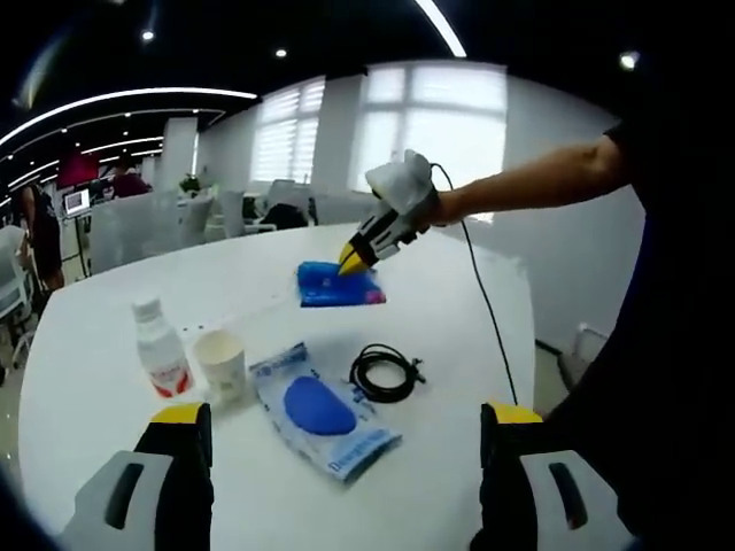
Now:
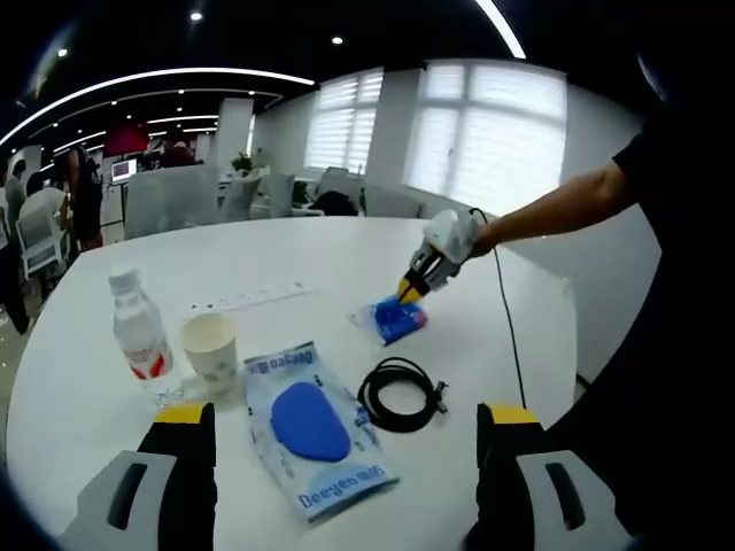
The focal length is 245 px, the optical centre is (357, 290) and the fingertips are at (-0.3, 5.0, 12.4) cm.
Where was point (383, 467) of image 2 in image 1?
[386, 429]
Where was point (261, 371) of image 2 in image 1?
[265, 373]
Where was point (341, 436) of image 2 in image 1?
[347, 413]
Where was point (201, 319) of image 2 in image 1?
[211, 336]
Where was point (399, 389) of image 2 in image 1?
[382, 369]
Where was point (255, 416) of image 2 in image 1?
[272, 410]
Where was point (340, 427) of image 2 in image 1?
[343, 407]
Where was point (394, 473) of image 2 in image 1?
[396, 432]
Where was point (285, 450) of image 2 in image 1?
[305, 432]
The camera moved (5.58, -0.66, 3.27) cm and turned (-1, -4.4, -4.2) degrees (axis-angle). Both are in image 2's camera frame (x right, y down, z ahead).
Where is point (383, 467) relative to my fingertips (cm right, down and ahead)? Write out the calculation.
In image 1: (386, 429)
Lens distortion: too large to triangulate
Estimated depth ~ 20.5 cm
Right of the camera ~ 2.7 cm
Down from the camera ~ 18.5 cm
Offset = (right, down, depth) - fingertips = (2.7, 18.5, 20.5) - (-0.3, 5.0, 12.4) = (3.0, 13.5, 8.1) cm
If I closed now, would that point be between the fingertips? no
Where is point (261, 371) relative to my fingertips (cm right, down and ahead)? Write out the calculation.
In image 1: (265, 373)
Lens distortion: too large to triangulate
Estimated depth ~ 29.3 cm
Right of the camera ~ -12.6 cm
Down from the camera ~ 10.7 cm
Offset = (right, down, depth) - fingertips = (-12.6, 10.7, 29.3) - (-0.3, 5.0, 12.4) = (-12.3, 5.7, 16.9) cm
If I closed now, would that point be between the fingertips? no
